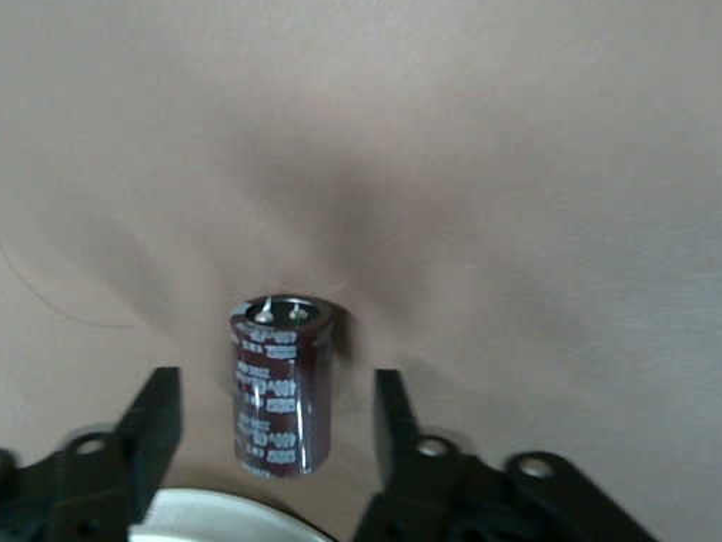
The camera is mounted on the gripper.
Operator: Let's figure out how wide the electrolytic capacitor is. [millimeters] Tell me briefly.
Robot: 28 millimetres
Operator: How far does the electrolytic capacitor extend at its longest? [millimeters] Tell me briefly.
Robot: About 52 millimetres.
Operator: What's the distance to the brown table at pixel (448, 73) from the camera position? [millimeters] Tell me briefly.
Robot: Approximately 152 millimetres.
